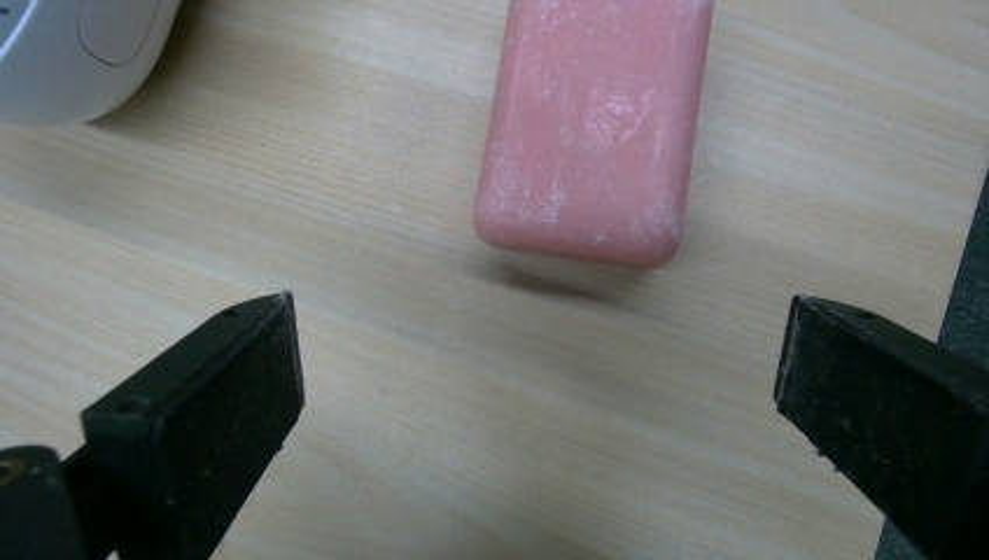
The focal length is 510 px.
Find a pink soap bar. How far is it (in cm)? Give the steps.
Pixel: (595, 127)
Endpoints: (493, 108), (693, 137)
Apparent size = √((693 − 493)² + (137 − 108)²) = 202 px
Real size ≈ 5.0 cm
Depth = focal length × real size / apparent size = 510 × 5.0 / 202 = 12.6 cm
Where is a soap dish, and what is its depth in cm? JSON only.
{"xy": [80, 52], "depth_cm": 12.5}
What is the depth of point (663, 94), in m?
0.122
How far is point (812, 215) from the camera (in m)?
0.147
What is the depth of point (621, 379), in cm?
14.9
